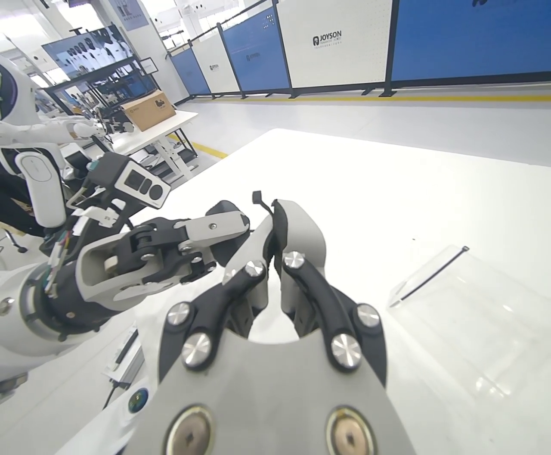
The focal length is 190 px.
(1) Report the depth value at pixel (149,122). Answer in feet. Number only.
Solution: 4.6
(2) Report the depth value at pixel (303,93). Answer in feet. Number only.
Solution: 8.8
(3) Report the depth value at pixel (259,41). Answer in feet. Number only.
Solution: 8.3
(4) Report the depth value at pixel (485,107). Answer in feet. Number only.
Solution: 4.6
